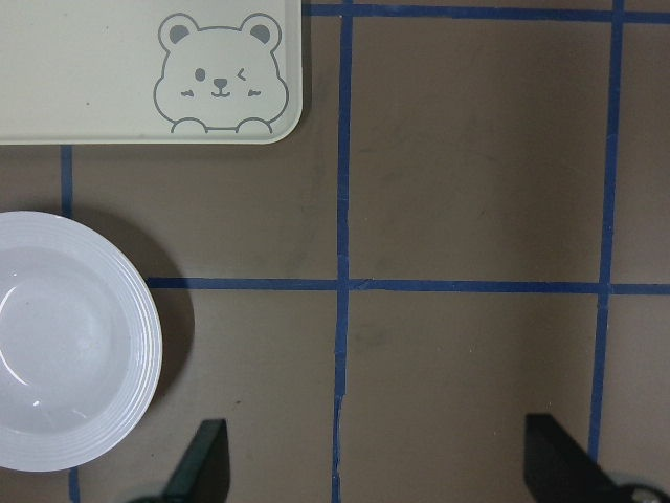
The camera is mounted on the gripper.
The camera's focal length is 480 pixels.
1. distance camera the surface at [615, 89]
approximately 16.6 inches
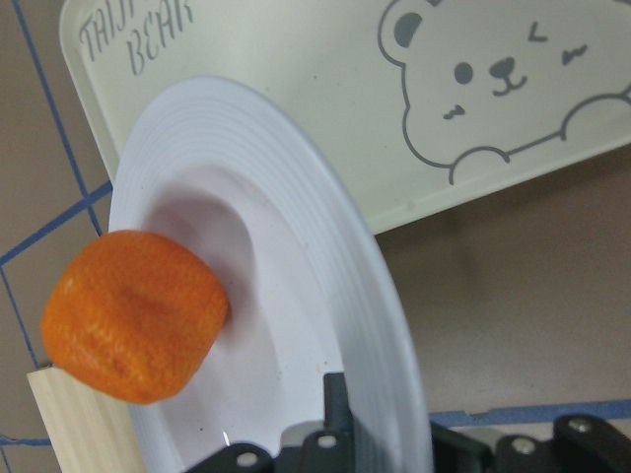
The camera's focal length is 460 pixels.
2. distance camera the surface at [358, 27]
approximately 9.8 inches
